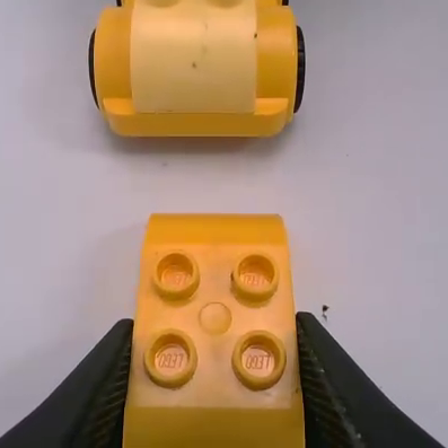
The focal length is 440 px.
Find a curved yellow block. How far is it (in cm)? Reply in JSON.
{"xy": [214, 318], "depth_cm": 8.6}
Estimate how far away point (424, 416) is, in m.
0.094
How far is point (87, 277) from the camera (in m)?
0.113
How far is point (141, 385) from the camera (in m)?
0.079
